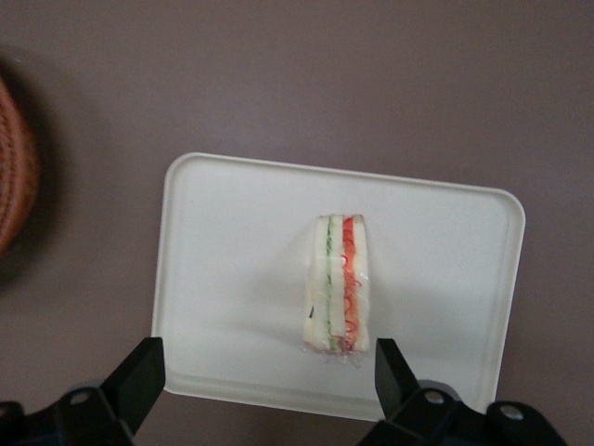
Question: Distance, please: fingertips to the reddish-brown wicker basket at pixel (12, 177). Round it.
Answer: I estimate 0.33 m.

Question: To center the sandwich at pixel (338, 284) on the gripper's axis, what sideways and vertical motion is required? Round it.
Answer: You'd move 0.05 m right and 0.04 m down.

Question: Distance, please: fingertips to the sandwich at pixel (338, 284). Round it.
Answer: I estimate 0.20 m.

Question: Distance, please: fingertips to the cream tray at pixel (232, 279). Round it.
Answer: I estimate 0.23 m.

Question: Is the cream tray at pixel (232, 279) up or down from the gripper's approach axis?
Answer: Shift down.

